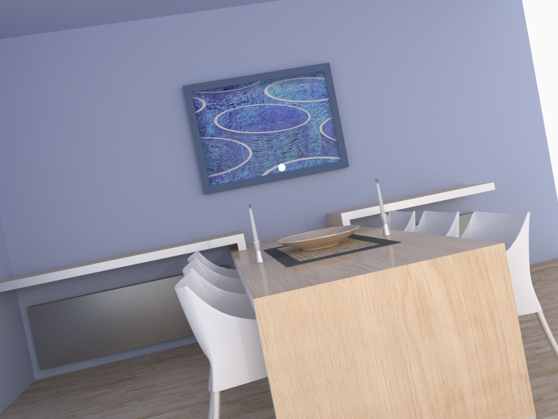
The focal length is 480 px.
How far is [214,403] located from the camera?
189 centimetres

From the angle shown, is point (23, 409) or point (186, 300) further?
point (23, 409)

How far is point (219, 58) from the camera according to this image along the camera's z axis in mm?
4050

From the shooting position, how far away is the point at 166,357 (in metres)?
3.77

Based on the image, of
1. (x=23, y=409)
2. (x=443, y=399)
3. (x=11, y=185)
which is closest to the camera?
(x=443, y=399)

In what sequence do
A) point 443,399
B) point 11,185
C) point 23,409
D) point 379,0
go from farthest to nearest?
point 379,0
point 11,185
point 23,409
point 443,399

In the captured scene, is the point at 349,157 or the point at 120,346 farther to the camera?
the point at 349,157

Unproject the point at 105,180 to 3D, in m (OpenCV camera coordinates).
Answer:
(-1.41, -0.24, 3.92)

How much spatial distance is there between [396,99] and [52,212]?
3.06 meters

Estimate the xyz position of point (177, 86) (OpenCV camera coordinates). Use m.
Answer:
(-0.84, -1.02, 4.00)

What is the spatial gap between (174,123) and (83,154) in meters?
0.76

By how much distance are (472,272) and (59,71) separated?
3480 millimetres

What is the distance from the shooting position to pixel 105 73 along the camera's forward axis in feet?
12.9

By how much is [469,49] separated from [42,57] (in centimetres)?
366

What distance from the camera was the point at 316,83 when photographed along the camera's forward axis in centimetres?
410

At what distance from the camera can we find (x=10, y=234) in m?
3.82

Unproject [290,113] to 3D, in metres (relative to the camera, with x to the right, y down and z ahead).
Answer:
(0.10, -0.81, 4.07)

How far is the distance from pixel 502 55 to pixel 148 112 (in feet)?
10.5

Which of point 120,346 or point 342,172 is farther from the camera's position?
point 342,172

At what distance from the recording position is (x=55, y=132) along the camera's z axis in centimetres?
387

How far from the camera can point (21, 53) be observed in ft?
12.6

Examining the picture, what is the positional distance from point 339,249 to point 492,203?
2.42 meters

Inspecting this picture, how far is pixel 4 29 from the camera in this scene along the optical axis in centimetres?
366
